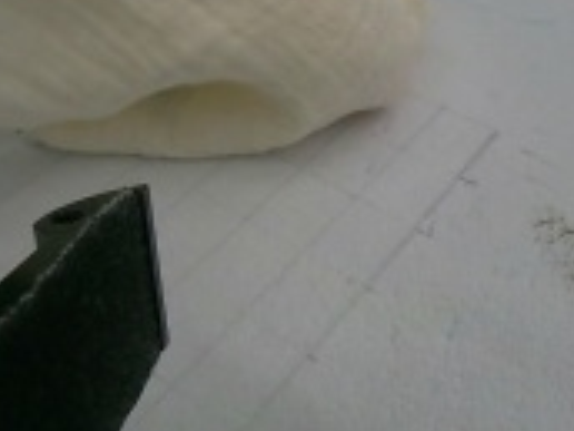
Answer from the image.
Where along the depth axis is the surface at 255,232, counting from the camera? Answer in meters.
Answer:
Around 0.199 meters.
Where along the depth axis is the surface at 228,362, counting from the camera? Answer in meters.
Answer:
Around 0.173 meters.
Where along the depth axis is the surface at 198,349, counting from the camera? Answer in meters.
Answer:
Around 0.176 meters.
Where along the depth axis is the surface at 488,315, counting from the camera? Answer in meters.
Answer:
Around 0.175 meters.
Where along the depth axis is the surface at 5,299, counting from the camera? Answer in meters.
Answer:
Around 0.071 meters.
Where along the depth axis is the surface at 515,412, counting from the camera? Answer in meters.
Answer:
Around 0.158 meters.
